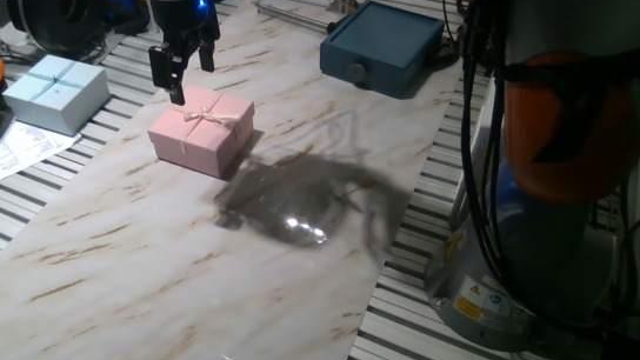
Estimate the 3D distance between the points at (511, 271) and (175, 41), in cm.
53.0
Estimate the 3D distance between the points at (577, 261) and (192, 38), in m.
0.583
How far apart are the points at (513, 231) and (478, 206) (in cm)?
5.6
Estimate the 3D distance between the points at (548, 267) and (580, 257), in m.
0.041
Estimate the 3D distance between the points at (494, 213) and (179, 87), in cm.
46.1
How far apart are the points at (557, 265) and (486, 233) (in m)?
0.087
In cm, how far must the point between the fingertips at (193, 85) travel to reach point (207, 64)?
4.5
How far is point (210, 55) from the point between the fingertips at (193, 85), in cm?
5.2
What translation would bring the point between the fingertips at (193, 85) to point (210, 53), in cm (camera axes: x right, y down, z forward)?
2.6, -4.9, -0.2
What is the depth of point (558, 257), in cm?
65.1
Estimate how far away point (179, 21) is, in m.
0.716
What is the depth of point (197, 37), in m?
0.781
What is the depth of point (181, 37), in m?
0.747
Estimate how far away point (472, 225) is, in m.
0.705
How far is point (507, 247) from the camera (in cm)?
66.6
